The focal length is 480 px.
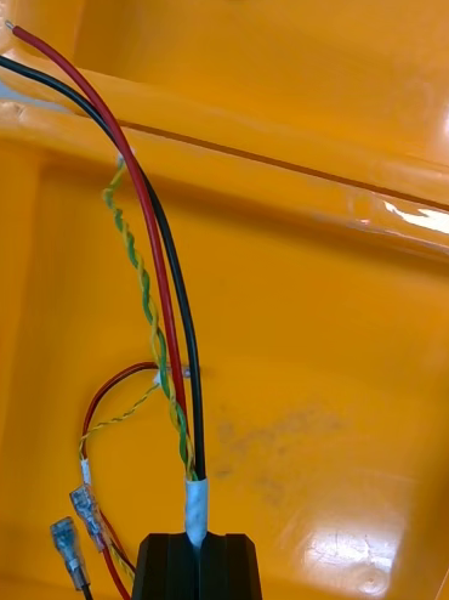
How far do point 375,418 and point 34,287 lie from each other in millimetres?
213

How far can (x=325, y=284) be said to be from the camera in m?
0.271

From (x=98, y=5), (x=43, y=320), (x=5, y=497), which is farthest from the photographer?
(x=5, y=497)

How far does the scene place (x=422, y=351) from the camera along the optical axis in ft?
0.927

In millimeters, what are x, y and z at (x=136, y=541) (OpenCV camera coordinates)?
(-56, 155, 299)

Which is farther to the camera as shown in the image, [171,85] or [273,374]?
[273,374]

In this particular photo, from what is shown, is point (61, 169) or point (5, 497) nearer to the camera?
point (61, 169)

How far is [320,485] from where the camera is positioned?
0.975 feet

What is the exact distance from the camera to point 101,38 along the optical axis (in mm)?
241

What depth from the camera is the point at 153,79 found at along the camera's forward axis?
0.246 m

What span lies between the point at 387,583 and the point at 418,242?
0.240 m

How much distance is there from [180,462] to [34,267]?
144mm

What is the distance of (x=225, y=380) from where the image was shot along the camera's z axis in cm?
28.0

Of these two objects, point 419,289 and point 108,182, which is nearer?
point 108,182

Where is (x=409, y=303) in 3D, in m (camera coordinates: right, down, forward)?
(0.104, 0.002, 0.276)

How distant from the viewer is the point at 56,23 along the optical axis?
21.6cm

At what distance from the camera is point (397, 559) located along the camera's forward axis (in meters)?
0.311

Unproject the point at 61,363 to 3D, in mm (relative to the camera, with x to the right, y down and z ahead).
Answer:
(-95, 37, 273)

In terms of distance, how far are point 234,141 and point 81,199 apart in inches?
3.99

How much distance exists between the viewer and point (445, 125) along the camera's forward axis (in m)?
0.258

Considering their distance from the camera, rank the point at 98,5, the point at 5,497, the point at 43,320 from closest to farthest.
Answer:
the point at 98,5
the point at 43,320
the point at 5,497

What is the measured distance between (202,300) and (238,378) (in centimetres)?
5.1

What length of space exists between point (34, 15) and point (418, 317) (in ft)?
0.793
